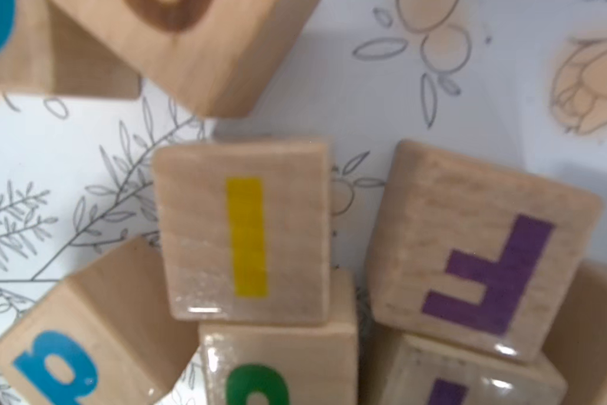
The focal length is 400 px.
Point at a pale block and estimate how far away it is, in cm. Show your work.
Position in the image: (240, 194)
Edges: (242, 142), (242, 322)
Apparent size = 322 - 142 = 180 px
Real size ~ 2.9 cm
Distance = focal length * real size / apparent size = 400 * 2.9 / 180 = 6.4 cm
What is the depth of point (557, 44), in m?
0.080
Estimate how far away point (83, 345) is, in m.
0.078
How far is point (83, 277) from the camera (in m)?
0.078
